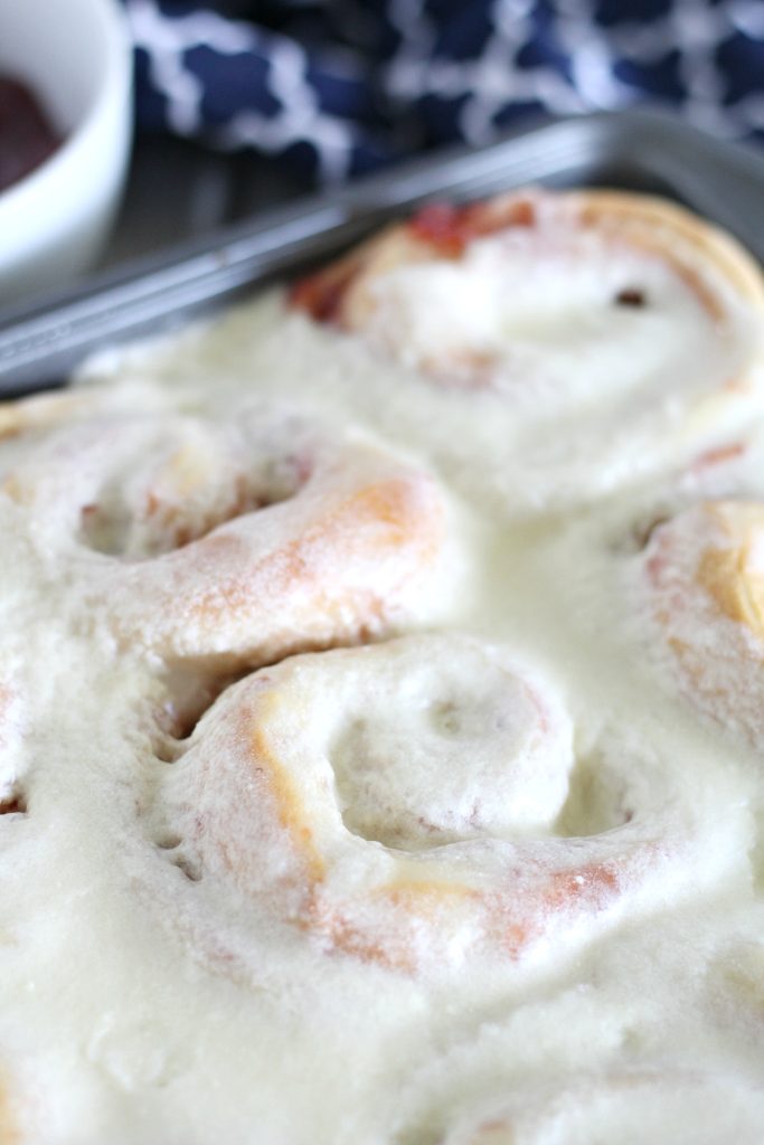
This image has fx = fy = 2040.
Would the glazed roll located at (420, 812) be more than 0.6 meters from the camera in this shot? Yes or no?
No
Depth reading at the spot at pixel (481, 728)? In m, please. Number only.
0.300
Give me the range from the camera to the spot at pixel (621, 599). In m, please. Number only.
0.325
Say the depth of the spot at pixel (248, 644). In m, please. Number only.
0.307
